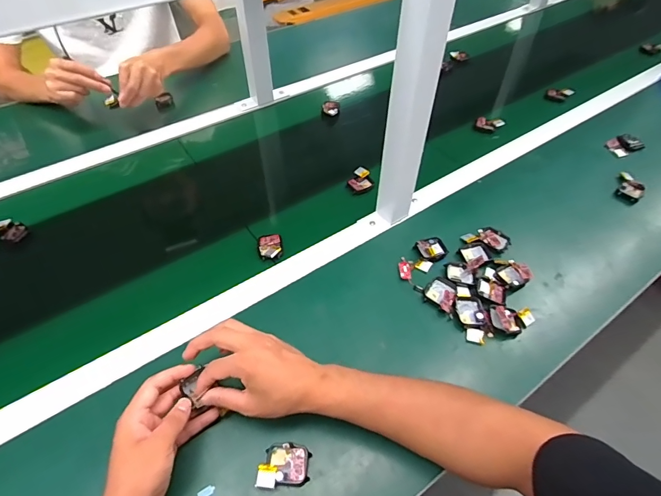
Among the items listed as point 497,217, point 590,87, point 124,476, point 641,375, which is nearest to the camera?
point 124,476

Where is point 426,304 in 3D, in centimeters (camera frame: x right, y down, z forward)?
(13.1, 7.7, 54.1)

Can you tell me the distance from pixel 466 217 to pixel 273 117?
0.486 metres

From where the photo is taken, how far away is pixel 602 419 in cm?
123.1

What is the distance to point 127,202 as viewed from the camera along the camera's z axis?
114.1cm

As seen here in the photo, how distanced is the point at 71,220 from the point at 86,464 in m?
0.920

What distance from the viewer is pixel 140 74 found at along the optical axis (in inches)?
28.96

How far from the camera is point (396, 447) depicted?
426 mm

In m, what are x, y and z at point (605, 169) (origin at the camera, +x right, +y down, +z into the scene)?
(0.479, -0.136, 0.692)

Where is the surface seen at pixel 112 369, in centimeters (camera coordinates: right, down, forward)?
(-27.4, 15.2, 50.0)

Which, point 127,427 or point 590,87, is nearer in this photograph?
point 127,427

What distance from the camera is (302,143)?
2.981 feet

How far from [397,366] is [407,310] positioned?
7.5 centimetres

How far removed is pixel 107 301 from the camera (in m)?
0.583

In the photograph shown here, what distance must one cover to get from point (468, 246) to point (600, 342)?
94.2 cm

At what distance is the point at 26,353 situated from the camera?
0.525 m

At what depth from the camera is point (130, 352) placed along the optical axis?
0.519 metres

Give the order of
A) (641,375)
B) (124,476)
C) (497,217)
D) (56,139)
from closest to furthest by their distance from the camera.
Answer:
(124,476) < (497,217) < (56,139) < (641,375)

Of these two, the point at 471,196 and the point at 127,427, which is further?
the point at 471,196

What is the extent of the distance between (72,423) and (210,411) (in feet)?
0.484

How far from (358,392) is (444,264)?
25.1cm

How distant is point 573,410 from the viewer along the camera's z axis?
4.143ft
